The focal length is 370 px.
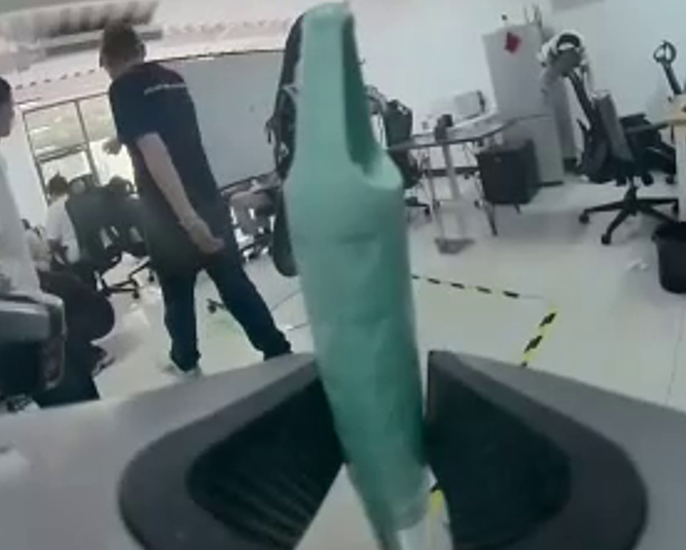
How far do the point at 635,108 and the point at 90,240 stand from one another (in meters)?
5.358

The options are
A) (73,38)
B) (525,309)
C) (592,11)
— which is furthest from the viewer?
(73,38)

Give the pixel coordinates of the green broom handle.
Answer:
(346, 267)

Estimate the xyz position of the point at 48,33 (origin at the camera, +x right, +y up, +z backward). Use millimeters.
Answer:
(-3612, 2564, -3275)

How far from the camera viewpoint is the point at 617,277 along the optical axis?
1693 millimetres

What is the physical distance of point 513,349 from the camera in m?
1.563

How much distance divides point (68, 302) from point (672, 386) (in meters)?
3.020

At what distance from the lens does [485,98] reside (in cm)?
367.9

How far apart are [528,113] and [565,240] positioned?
1564mm

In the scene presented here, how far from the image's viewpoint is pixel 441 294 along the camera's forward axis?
217.9 cm

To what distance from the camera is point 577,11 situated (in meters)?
2.510

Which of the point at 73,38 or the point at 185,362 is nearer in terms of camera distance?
the point at 185,362

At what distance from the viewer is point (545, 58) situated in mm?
1813

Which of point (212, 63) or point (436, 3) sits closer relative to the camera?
point (212, 63)

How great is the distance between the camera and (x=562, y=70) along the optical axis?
5.921 feet

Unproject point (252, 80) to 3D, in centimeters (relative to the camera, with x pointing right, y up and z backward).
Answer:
(-70.0, 138.5, -248.5)

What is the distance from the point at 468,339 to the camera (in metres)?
1.733

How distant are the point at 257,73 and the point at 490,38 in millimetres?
2224
